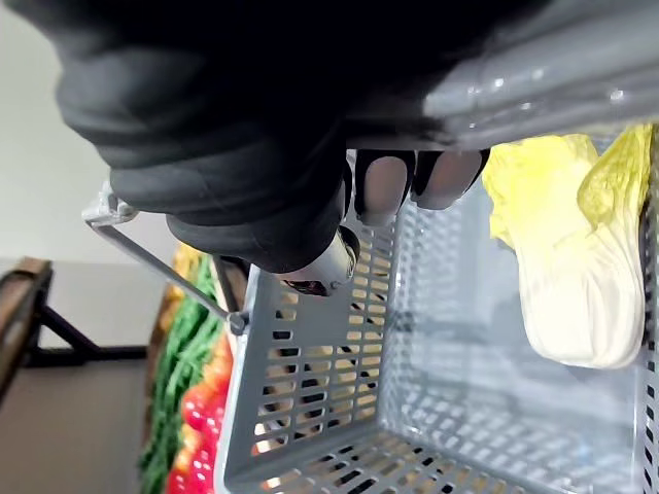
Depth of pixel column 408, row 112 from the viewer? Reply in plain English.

The camera is separated from pixel column 408, row 112 by 7.1cm.

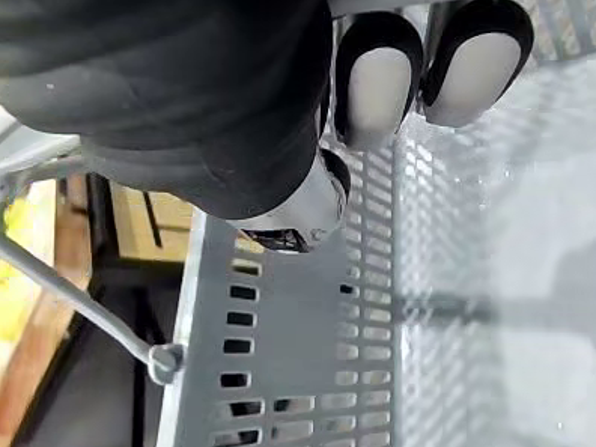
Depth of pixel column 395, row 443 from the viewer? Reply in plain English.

The camera is separated from pixel column 395, row 443 by 31.8cm.

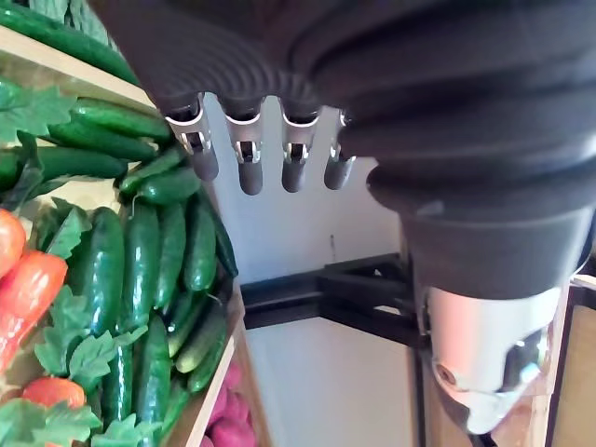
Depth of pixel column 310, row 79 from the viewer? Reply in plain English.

The camera is separated from pixel column 310, row 79 by 6.3cm.

